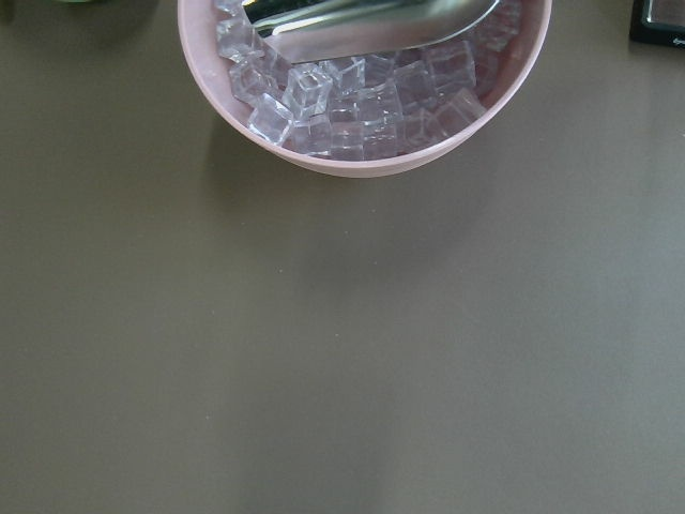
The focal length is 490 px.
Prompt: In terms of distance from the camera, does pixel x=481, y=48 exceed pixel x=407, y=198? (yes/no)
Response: No

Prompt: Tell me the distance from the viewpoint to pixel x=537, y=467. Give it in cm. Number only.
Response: 30.6

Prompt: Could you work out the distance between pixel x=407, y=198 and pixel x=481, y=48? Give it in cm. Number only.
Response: 10.4

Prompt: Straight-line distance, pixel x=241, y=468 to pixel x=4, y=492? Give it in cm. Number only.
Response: 16.4

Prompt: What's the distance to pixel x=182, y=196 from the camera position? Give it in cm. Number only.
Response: 35.7

